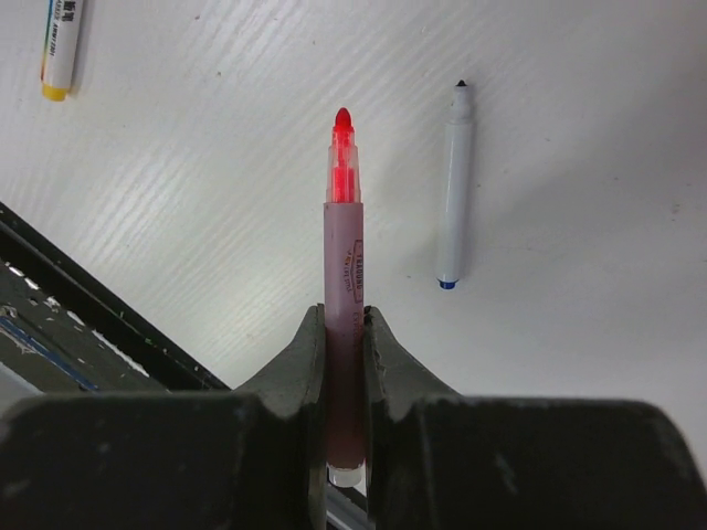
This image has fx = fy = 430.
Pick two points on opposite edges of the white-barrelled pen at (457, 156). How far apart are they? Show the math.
True size ≈ 8.3 cm
Opposite edges: (448, 289), (463, 80)
Size in pixels = sqrt((463 - 448)^2 + (289 - 80)^2) = 210 px
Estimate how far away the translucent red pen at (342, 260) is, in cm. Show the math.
True size ≈ 10.1 cm
Opposite edges: (342, 108), (344, 486)
Size in pixels = sqrt((344 - 342)^2 + (486 - 108)^2) = 378 px
Distance from the camera = focal length * true size / size in pixels = 430 * 10.1 / 378 = 11.5 cm
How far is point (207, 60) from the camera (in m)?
0.169
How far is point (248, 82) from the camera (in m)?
0.169
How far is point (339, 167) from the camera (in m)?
0.113
